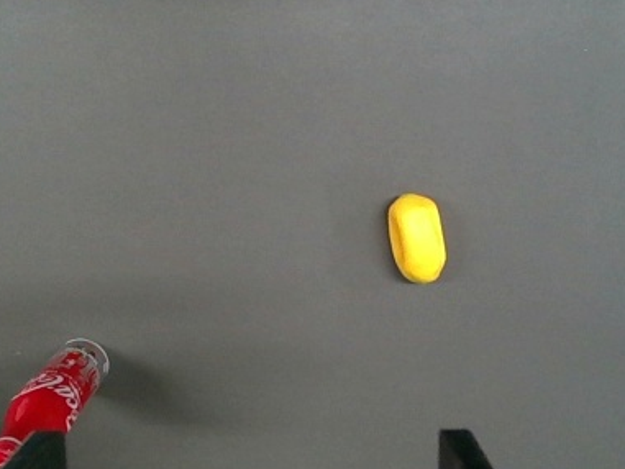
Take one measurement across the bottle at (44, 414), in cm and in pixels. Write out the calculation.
Actual size ~ 4.7 cm
Edge pixels: (20, 392), (62, 432)
Apparent size = sqrt((62 - 20)**2 + (432 - 392)**2) = 58 px
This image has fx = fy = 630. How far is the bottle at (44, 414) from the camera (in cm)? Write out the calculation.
Depth = focal length * actual size / apparent size = 630 * 4.7 / 58 = 51.1 cm
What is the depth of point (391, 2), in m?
0.55
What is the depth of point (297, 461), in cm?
64.3
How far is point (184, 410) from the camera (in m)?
0.63
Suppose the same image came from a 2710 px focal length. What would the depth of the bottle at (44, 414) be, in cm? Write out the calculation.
Depth = focal length * actual size / apparent size = 2710 * 4.7 / 58 = 219.6 cm
